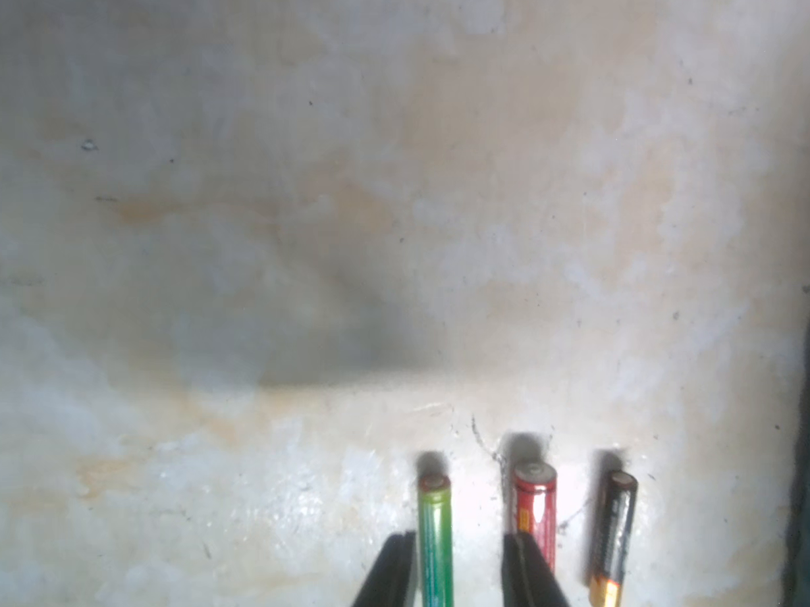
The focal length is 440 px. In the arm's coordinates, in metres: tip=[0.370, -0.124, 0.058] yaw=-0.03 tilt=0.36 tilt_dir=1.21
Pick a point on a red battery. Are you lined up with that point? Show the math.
Red battery: at (536, 498)
Going straight down, the gripper lands at: (454, 458)
Offset right in the picture ≈ 0.023 m
Offset up in the picture ≈ -0.006 m
Picture right, in the arm's axes = (cos(yaw), sin(yaw)) = (cos(-0.03), sin(-0.03)) = (1.000, -0.030)
Picture up, in the arm's axes = (-sin(yaw), cos(yaw)) = (0.030, 1.000)
Move = offset right · picture right + offset up · picture up = 0.023 · (1.000, -0.030) + (-0.006) · (0.030, 1.000) = (0.023, -0.007) m
New position = tip + move = (0.370, -0.124) + (0.023, -0.007) = (0.393, -0.131) m
Distance to move = √(0.023² + (-0.007)²) = 0.024 m
Lined up (within 0.02 m)? 0.024 ≥ 0.02, so no
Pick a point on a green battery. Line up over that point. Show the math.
Green battery: at (436, 551)
Going straight down, the gripper lands at: (454, 458)
Offset right in the picture ≈ -0.006 m
Offset up in the picture ≈ -0.023 m
Picture right, in the arm's axes = (cos(yaw), sin(yaw)) = (cos(-0.03), sin(-0.03)) = (1.000, -0.030)
Picture up, in the arm's axes = (-sin(yaw), cos(yaw)) = (0.030, 1.000)
Move = offset right · picture right + offset up · picture up = -0.006 · (1.000, -0.030) + (-0.023) · (0.030, 1.000) = (-0.007, -0.023) m
New position = tip + move = (0.370, -0.124) + (-0.007, -0.023) = (0.363, -0.147) m
Distance to move = √((-0.007)² + (-0.023)²) = 0.024 m
Lined up before the move (within 0.02 m)? 0.024 ≥ 0.02, so no
